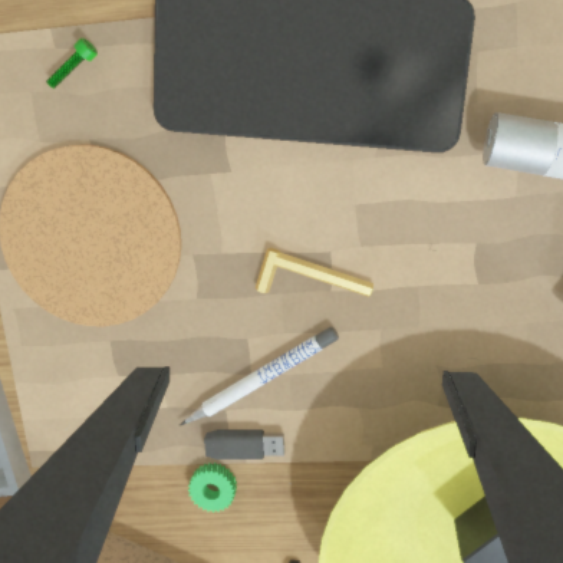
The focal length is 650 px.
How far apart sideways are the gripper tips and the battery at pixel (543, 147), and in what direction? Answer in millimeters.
Right by 109 mm.
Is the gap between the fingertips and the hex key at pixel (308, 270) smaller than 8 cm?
Nope.
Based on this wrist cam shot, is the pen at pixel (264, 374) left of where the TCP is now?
Yep.
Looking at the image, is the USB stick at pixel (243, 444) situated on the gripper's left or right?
Left.
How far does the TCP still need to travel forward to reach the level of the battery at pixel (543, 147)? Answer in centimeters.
14.8 cm.
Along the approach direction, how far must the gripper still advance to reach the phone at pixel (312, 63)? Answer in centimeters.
17.8 cm.
